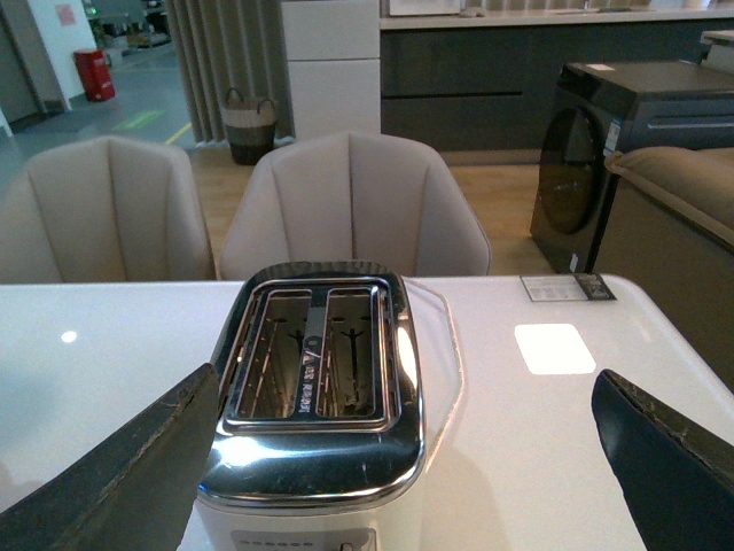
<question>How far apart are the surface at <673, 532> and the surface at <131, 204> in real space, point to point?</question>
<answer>Close to 40.8 inches.</answer>
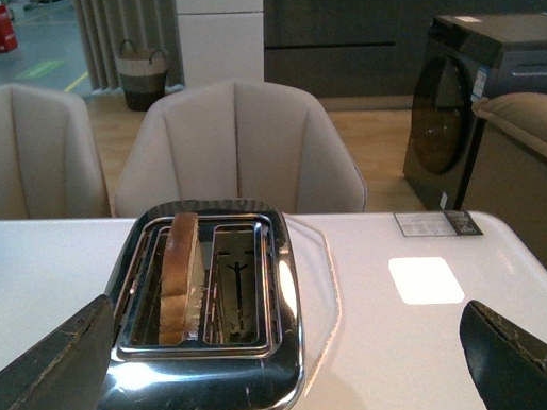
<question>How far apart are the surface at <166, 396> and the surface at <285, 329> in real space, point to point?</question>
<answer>Close to 3.6 inches.</answer>
